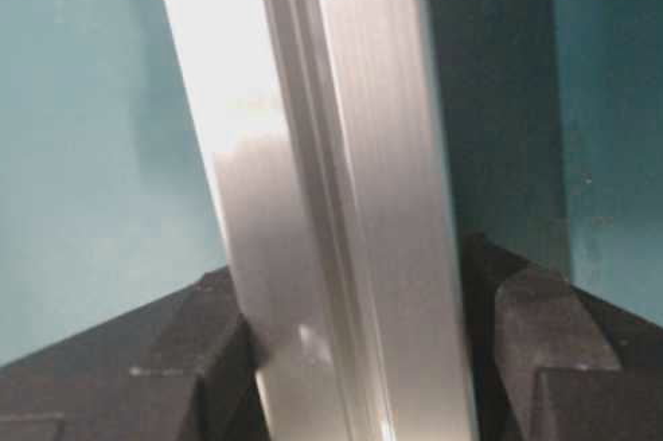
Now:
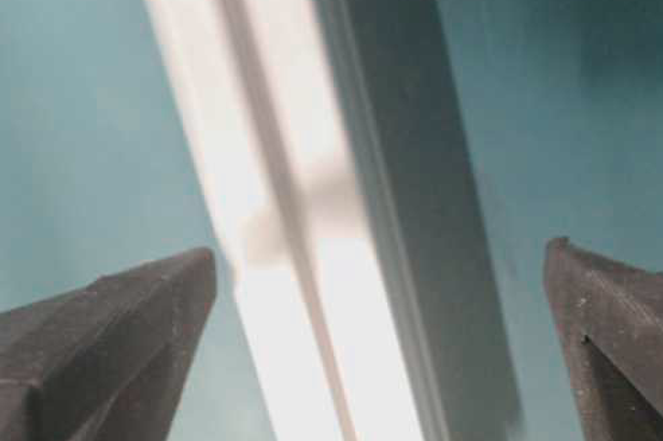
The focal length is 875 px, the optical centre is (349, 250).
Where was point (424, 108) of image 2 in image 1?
[500, 25]
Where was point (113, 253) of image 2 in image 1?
[46, 199]
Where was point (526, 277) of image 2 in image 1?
[612, 263]
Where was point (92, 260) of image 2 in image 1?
[16, 206]
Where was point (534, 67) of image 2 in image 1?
out of view
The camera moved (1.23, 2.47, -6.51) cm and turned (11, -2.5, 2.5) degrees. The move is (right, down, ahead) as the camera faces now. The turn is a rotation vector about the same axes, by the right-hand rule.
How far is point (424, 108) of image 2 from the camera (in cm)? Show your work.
In image 1: (500, 25)
Lens distortion: small
Corrected for the turn = (500, 25) rotated by (-11, 2.5, -2.5) degrees = (528, 190)
Parallax in x = 528 - 424 = 104 px
Pixels from centre = 528 - 349 = 179 px
Depth = (focal length * move right - pixels from centre * move ahead) / parallax = (875 * 1.23 - 179 * (-6.51)) / 104 = (1076.25 - (-1165.29)) / 104 = 2241.54 / 104 = 21.6 cm
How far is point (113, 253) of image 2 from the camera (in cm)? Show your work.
In image 1: (46, 199)
Lens distortion: small
Corrected for the turn = (46, 199) rotated by (-11, 2.5, -2.5) degrees = (88, 380)
Parallax in y = 380 - 253 = 127 px
Pixels from centre = 380 - 250 = 130 px
Depth = (focal length * move down - pixels from centre * move ahead) / parallax = (875 * 2.47 - 130 * (-6.51)) / 127 = (2161.25 - (-846.3)) / 127 = 3007.55 / 127 = 23.7 cm
